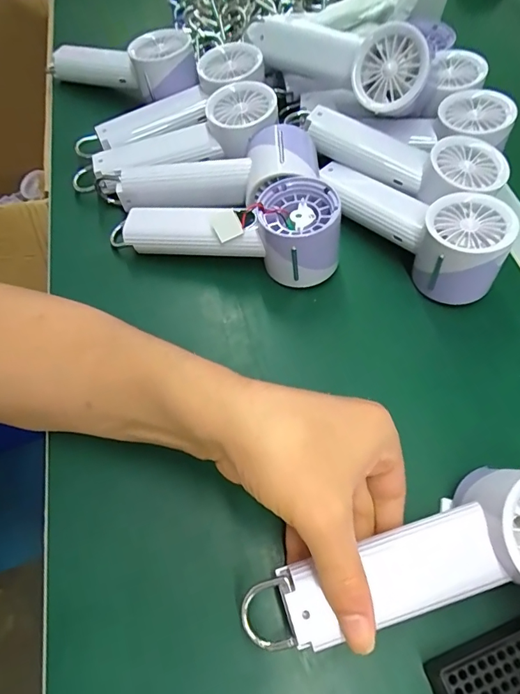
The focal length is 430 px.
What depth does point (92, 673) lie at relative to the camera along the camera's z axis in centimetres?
23.9

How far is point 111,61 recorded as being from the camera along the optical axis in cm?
47.0

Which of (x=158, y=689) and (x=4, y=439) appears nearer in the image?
(x=158, y=689)

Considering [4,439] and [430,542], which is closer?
[430,542]

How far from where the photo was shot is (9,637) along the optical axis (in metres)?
0.354

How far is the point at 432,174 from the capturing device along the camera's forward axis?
34.8 centimetres

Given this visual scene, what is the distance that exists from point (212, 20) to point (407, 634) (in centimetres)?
57.9

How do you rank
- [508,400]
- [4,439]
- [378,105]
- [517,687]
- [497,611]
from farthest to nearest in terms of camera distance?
1. [4,439]
2. [378,105]
3. [508,400]
4. [497,611]
5. [517,687]

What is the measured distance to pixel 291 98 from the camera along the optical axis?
45.5cm

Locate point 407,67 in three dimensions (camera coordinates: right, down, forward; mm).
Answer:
(121, -229, 353)

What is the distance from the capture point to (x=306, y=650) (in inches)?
9.50

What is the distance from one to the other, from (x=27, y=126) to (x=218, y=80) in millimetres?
552

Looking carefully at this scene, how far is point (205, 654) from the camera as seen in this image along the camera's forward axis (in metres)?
0.243

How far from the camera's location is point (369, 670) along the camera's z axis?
0.238m

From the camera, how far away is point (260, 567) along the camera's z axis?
258 millimetres

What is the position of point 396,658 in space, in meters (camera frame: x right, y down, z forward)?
(0.076, 0.174, 0.241)

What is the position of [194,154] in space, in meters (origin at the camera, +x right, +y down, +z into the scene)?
(-0.058, -0.171, 0.382)

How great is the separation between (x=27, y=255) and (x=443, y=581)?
0.439 meters

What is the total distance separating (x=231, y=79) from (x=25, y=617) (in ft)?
1.652

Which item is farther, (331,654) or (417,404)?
(417,404)

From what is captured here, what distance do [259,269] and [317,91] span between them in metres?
0.224

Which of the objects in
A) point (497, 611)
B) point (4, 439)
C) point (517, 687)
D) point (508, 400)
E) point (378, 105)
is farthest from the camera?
point (4, 439)

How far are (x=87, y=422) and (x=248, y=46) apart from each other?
377 millimetres
